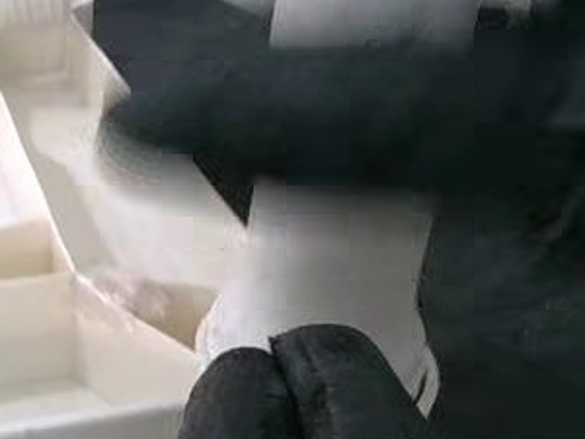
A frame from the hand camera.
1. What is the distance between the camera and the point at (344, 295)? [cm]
14.9 cm
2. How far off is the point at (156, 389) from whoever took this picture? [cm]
18.5 cm
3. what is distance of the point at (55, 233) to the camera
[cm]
20.7 cm
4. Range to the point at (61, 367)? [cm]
20.7 cm
